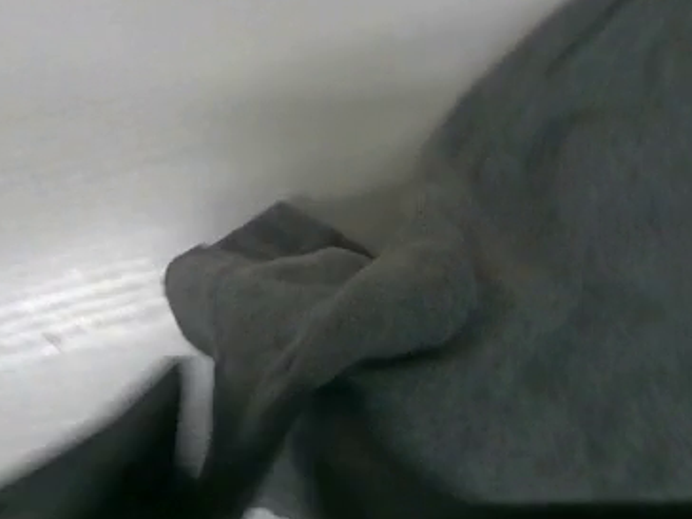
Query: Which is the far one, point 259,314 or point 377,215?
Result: Point 377,215.
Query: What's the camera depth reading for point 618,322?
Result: About 24.7 cm.
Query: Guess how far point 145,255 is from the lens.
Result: About 25.5 cm.
